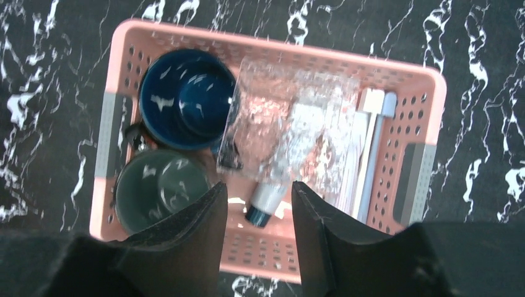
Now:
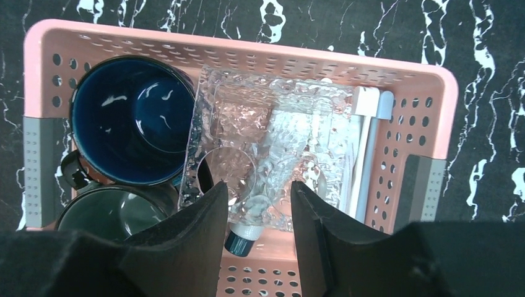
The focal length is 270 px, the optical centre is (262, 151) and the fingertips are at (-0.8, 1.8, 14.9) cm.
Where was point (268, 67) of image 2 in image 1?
[292, 66]
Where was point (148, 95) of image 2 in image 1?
[194, 84]
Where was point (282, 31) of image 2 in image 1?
[304, 40]
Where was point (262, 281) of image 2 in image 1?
[277, 254]
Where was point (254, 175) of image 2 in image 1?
[274, 157]
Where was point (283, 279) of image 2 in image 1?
[295, 255]
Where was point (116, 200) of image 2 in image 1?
[160, 165]
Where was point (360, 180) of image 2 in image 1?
[365, 169]
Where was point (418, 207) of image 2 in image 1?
[412, 186]
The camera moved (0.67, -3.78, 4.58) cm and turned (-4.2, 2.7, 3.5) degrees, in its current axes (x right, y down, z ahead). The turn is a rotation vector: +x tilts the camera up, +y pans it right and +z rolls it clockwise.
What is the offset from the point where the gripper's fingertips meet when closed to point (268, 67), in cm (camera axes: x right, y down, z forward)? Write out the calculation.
In image 1: (292, 66)
Lens distortion: small
Corrected for the turn = (292, 66) rotated by (4.2, -2.7, -3.5) degrees = (274, 43)
Parallax in y = 43 - 67 = -24 px
Pixels from centre = 43 - 151 = -108 px
Depth = (focal length · move down - pixels from centre · move ahead) / parallax = (270 · (-3.78) - (-108) · 4.58) / (-24) = (-1020.6 - (-494.64)) / (-24) = -525.96 / (-24) = 21.9 cm
Right of the camera = (x - centre x) · depth / focal length = (268 - 262) · 21.9 / 270 = 0.5 cm
Down from the camera = (y - centre y) · depth / focal length = (67 - 151) · 21.9 / 270 = -6.8 cm
From the fingertips = (right, down, depth) - fingertips = (0.5, -6.8, 21.9) - (-0.8, 1.8, 14.9) = (1.3, -8.6, 7.0) cm
If I closed now, would that point be between the fingertips? no
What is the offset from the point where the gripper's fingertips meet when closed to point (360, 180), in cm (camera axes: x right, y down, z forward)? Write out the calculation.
In image 1: (365, 169)
Lens distortion: small
Corrected for the turn = (365, 169) rotated by (4.2, -2.7, -3.5) degrees = (351, 143)
Parallax in y = 143 - 180 = -37 px
Pixels from centre = 143 - 151 = -8 px
Depth = (focal length · move down - pixels from centre · move ahead) / parallax = (270 · (-3.78) - (-8) · 4.58) / (-37) = (-1020.6 - (-36.64)) / (-37) = -983.96 / (-37) = 26.6 cm
Right of the camera ≈ 9.6 cm
Down from the camera ≈ 3.0 cm
From the fingertips = (right, down, depth) - fingertips = (9.6, 3.0, 26.6) - (-0.8, 1.8, 14.9) = (10.4, 1.2, 11.7) cm
If I closed now, would that point be between the fingertips? no
